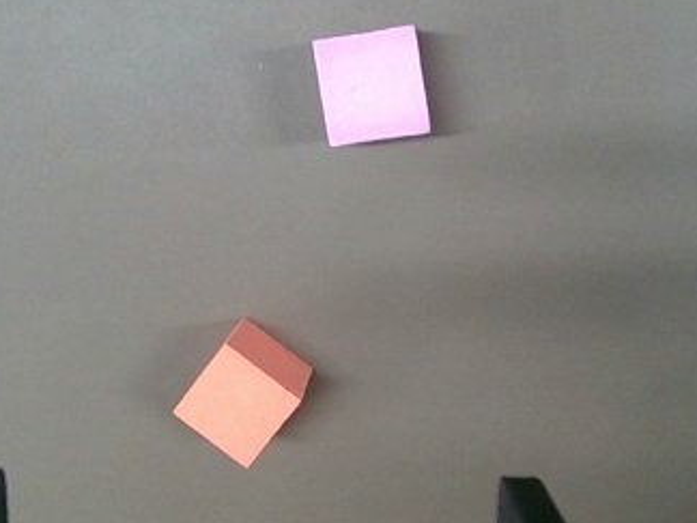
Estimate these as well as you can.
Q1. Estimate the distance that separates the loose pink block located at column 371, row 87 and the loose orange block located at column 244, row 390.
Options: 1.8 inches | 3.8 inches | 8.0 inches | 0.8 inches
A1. 8.0 inches

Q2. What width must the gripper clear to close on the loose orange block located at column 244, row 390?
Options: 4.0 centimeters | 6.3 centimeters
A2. 6.3 centimeters

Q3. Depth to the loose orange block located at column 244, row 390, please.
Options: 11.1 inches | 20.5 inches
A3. 20.5 inches

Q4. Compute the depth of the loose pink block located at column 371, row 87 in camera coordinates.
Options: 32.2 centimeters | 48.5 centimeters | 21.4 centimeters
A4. 48.5 centimeters

